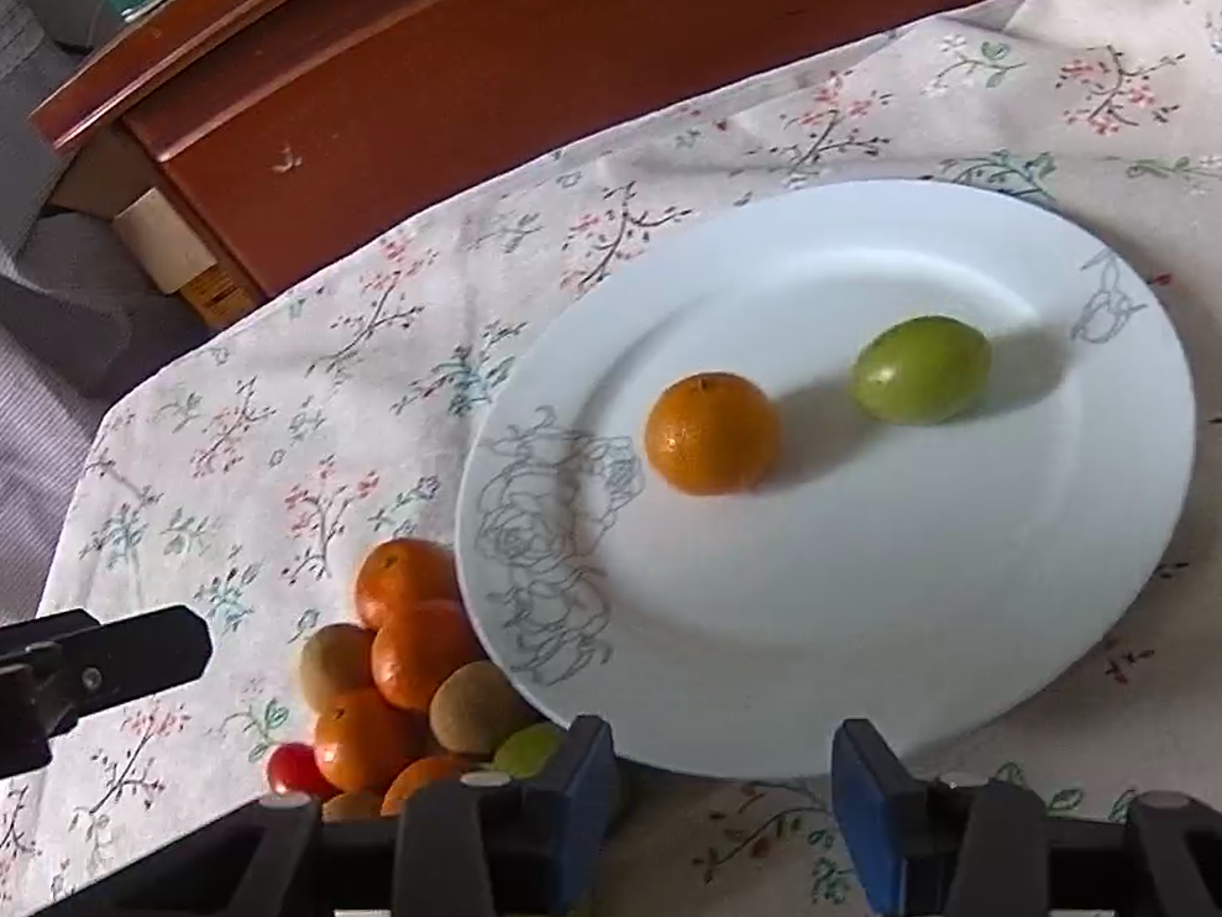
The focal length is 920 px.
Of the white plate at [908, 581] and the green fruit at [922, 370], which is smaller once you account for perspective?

the green fruit

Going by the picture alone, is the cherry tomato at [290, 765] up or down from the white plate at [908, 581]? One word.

down

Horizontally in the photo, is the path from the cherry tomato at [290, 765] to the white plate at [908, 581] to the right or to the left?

right

